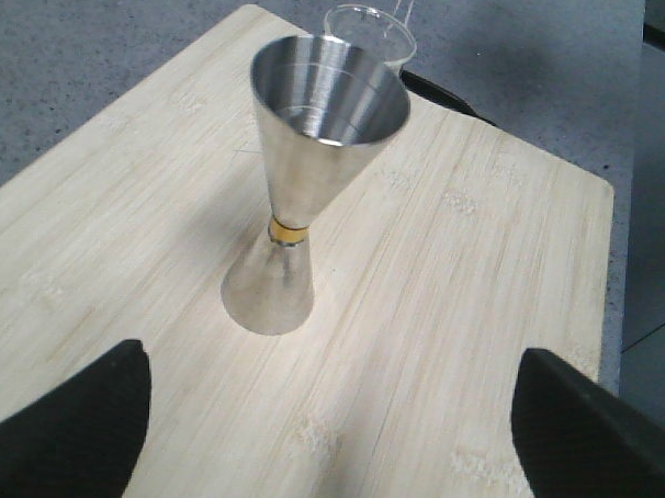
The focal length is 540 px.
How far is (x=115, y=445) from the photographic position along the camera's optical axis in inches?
3.88

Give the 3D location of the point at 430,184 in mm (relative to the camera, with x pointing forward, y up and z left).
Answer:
(316, 38, -58)

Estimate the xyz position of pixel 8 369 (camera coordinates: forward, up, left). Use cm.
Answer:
(19.6, -4.2, 11.5)

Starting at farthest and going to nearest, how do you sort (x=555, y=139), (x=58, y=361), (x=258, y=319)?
(x=555, y=139) → (x=258, y=319) → (x=58, y=361)

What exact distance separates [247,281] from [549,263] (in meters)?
0.178

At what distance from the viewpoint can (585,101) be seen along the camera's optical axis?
1.479ft

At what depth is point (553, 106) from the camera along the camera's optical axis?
43.2 centimetres

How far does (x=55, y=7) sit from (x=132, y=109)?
0.363ft

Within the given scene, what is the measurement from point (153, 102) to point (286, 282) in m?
0.145

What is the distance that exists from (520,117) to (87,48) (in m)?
0.303

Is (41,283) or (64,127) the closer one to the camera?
(41,283)

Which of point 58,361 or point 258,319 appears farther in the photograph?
point 258,319

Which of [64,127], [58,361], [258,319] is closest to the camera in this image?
[58,361]

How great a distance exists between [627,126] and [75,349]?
0.440 metres

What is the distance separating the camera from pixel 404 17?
0.451m

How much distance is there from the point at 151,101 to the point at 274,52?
0.161m

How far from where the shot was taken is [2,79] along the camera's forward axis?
290 millimetres

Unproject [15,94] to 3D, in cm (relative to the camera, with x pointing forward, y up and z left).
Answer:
(28.6, 8.1, 16.6)

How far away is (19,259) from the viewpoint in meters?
0.220

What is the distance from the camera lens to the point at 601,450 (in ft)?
0.279

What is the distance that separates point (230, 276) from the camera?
23.7 centimetres

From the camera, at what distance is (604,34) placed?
0.539 metres

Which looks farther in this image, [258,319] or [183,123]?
[183,123]
